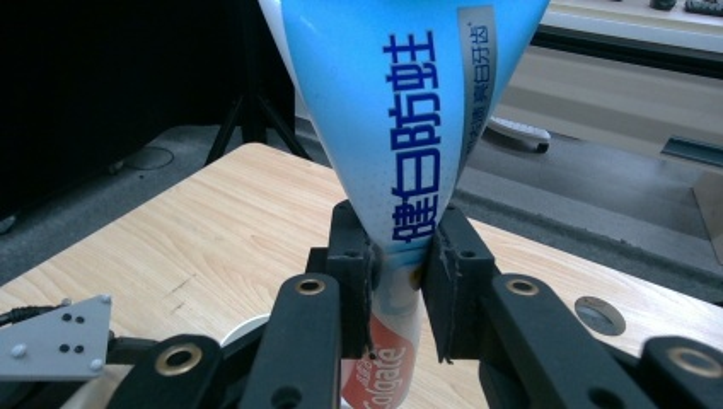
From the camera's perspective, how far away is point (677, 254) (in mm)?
1319

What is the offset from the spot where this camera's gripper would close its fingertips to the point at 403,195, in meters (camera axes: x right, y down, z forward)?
(0.000, -0.008, -0.036)

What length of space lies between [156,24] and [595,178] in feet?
6.28

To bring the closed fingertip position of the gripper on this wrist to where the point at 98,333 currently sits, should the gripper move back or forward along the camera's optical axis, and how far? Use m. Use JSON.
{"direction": "forward", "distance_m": 0.106}

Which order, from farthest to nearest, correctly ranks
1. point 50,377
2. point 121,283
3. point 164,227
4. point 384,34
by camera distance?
point 164,227, point 121,283, point 50,377, point 384,34

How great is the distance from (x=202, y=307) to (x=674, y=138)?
1470mm

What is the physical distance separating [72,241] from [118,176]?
0.37m

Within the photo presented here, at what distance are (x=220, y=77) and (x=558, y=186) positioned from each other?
1570 millimetres

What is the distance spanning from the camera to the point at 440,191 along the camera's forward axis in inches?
3.03

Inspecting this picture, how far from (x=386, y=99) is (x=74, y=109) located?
4.937ft

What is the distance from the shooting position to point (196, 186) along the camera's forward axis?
0.52 m

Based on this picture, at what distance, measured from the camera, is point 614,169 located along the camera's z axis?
174.7 centimetres

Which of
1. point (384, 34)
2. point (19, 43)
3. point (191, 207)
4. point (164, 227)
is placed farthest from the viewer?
point (19, 43)

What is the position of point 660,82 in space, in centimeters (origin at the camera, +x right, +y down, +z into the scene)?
(91.8, -37.2, 112.5)

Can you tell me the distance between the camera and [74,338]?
0.677 feet

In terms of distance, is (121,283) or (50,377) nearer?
(50,377)

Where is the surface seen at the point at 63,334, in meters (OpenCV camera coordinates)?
(-0.164, 0.072, 0.204)

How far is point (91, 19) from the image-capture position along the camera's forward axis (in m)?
1.13

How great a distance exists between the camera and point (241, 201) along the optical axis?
50.1 cm

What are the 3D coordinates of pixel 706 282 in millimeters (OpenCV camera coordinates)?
(1153, 260, 1228)

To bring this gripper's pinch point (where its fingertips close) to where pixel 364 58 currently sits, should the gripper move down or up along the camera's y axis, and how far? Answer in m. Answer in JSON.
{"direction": "up", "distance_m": 0.032}

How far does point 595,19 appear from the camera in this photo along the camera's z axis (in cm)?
108.9

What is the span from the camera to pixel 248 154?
59.6cm

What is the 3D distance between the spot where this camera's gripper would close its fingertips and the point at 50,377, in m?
0.20

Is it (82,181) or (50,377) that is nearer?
(50,377)

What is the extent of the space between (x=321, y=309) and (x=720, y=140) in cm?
156.5

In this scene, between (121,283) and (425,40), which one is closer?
(425,40)
